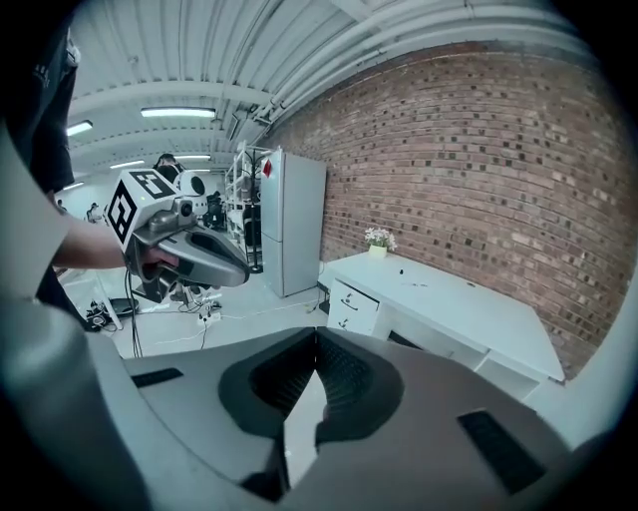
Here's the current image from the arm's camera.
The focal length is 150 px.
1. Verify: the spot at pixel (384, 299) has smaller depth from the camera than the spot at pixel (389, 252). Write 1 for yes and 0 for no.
1
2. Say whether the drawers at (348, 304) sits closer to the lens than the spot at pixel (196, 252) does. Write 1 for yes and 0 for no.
0
